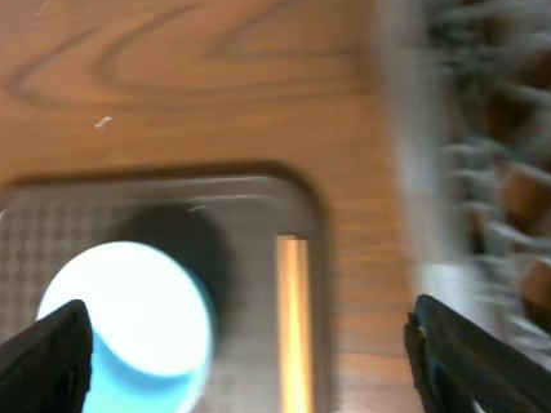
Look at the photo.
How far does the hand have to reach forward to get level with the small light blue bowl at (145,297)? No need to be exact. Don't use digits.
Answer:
one hundred fifty-eight millimetres
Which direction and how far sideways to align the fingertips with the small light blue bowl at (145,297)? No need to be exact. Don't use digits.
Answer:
left sixty-nine millimetres
